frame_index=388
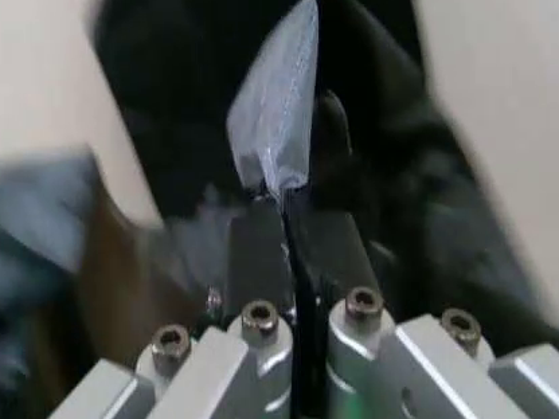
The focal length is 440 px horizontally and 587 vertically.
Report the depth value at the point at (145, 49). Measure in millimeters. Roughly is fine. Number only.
402
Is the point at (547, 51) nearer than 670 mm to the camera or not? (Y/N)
Y
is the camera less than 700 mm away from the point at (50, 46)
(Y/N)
Y
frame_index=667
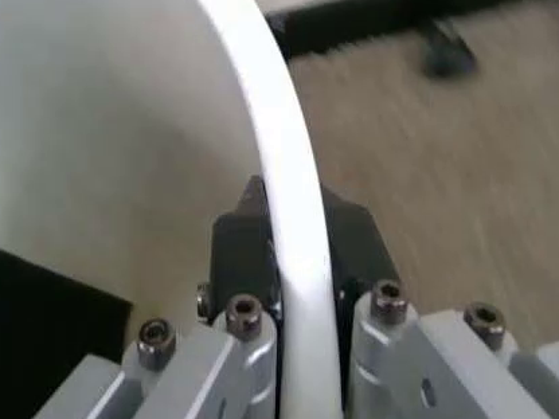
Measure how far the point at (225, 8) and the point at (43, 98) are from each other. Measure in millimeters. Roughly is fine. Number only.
106
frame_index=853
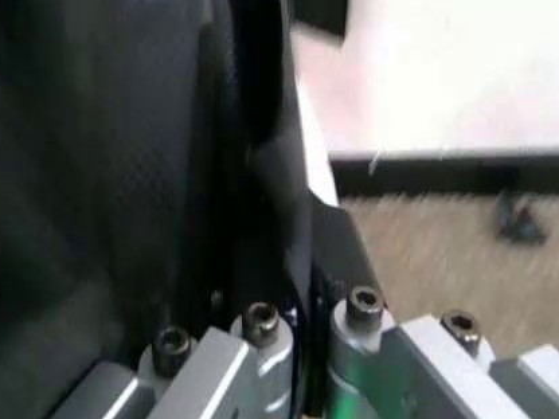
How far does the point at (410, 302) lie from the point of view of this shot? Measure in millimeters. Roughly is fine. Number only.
490
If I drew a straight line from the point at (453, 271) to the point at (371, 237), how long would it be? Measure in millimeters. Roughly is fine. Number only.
93
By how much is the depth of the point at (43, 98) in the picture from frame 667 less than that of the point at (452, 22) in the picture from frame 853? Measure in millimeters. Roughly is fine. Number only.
261
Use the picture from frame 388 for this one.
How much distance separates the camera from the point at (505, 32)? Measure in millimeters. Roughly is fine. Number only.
416
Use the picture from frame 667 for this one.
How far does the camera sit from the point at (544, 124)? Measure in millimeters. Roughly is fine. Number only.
427
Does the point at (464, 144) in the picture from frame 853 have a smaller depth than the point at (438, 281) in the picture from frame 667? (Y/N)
N
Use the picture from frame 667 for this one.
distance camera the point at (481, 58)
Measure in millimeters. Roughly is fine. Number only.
445
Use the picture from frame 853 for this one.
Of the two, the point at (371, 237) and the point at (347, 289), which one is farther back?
point at (371, 237)
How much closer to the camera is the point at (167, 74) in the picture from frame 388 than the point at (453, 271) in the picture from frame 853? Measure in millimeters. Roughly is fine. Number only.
86
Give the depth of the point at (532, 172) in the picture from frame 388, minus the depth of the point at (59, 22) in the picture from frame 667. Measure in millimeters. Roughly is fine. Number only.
298
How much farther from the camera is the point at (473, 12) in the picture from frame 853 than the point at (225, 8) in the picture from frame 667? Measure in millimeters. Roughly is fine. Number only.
311
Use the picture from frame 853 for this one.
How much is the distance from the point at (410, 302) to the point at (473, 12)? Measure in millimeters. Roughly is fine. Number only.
229
